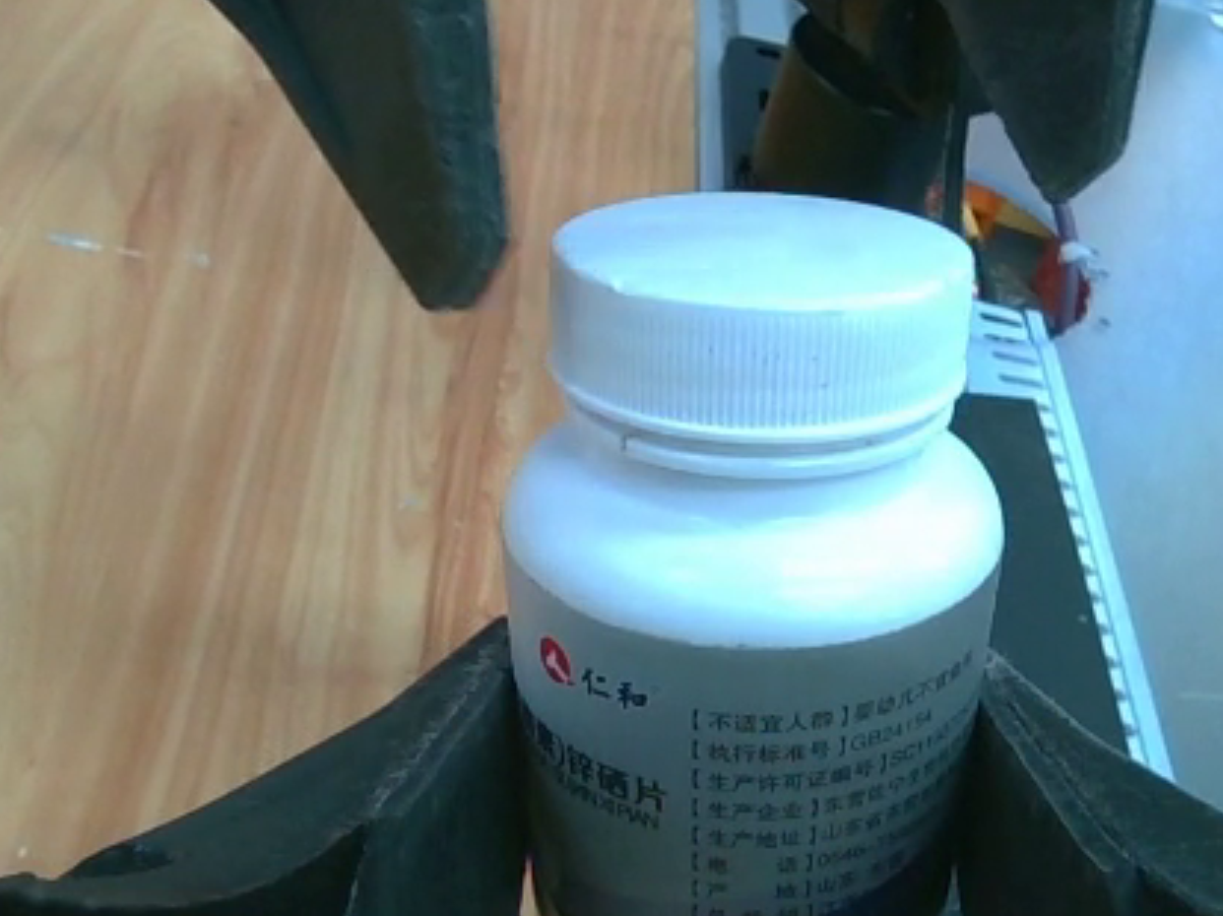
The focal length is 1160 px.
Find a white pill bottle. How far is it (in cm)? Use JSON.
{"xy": [751, 521], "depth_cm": 9.6}
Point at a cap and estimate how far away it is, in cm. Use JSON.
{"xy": [745, 314], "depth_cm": 9.0}
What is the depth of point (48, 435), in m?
0.278
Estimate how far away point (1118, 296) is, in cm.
43.8
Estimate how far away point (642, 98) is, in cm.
43.1
